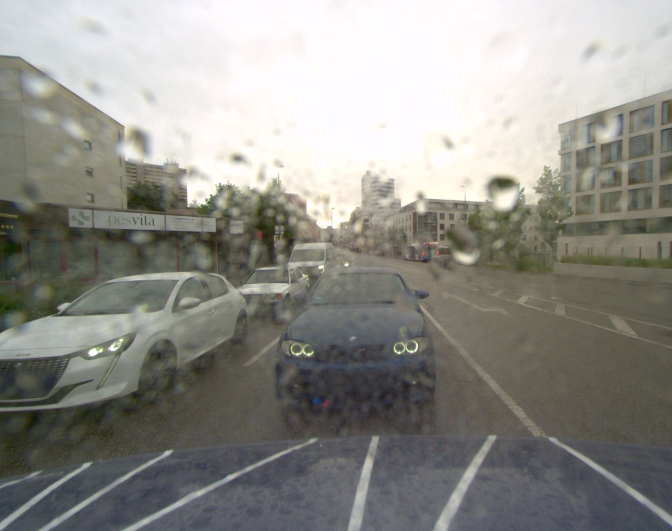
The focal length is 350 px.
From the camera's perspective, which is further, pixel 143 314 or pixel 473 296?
pixel 473 296

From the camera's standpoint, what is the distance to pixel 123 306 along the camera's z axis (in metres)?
5.17

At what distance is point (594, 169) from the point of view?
4307 cm

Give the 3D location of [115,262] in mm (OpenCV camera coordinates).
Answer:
(-10765, -173, 18684)

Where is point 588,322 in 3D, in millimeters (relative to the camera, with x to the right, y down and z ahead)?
(6053, 1353, 7567)

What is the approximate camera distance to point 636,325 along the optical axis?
7007mm

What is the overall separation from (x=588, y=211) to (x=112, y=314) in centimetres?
5519

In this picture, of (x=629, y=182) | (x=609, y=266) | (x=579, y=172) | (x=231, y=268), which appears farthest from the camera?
(x=579, y=172)

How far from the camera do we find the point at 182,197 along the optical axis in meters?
79.5

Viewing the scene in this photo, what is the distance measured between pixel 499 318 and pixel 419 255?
163ft

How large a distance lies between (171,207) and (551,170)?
197 ft

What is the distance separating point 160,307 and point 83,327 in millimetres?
1091

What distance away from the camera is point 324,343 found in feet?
12.0

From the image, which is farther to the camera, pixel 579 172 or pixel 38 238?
pixel 579 172

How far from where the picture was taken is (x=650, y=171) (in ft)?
124

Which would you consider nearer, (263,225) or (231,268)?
(231,268)

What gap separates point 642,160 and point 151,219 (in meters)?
51.9

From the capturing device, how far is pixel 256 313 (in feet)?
31.6

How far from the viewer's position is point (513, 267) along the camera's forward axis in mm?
27215

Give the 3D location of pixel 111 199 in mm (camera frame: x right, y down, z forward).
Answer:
(-25387, -7646, 43414)

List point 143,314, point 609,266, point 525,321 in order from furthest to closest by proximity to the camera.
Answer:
1. point 609,266
2. point 525,321
3. point 143,314

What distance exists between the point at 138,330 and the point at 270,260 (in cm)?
4850

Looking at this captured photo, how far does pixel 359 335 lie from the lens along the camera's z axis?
3.66 meters
